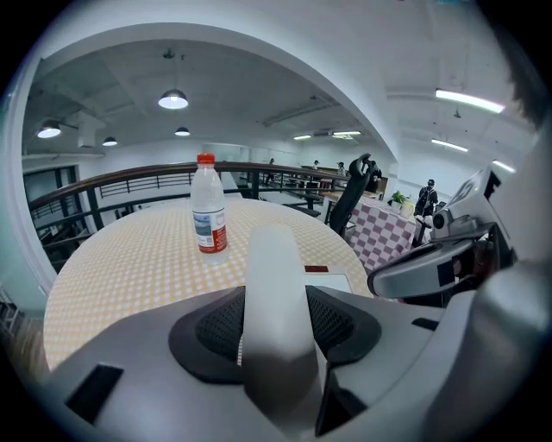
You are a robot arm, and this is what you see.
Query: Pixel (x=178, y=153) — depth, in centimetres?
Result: 428.7
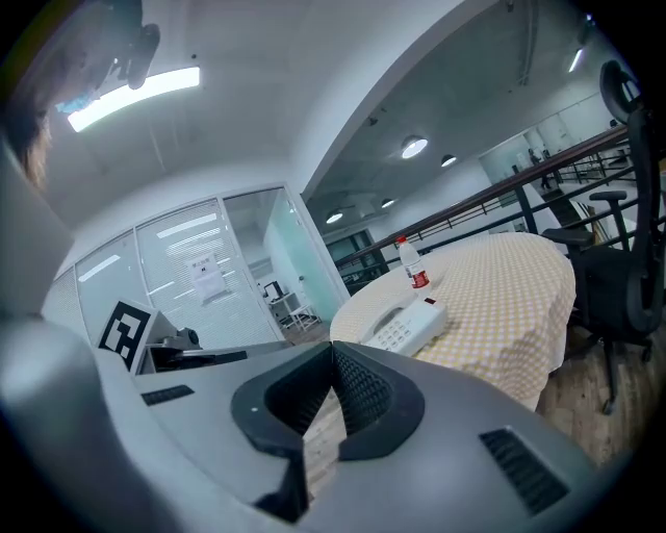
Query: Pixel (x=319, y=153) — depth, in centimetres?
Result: 163.5
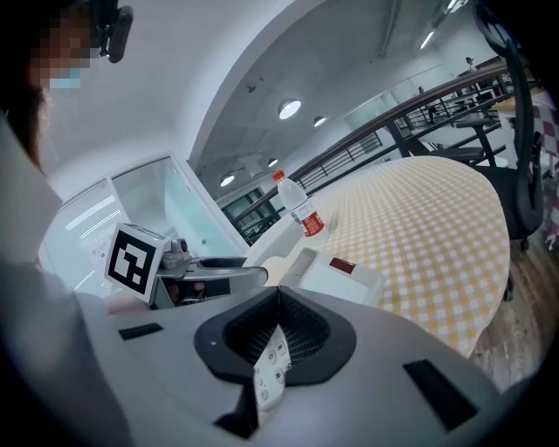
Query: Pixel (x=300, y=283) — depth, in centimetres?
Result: 18.7
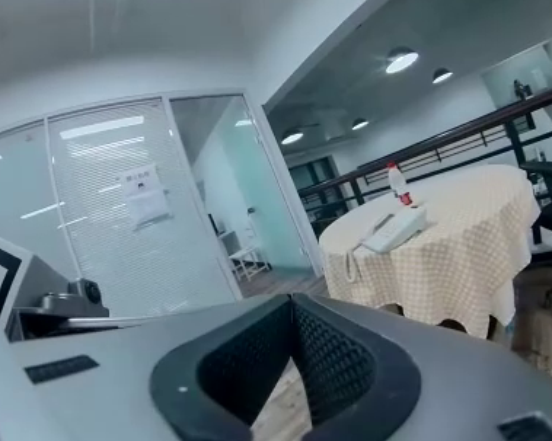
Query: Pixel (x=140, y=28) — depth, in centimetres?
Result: 165.7
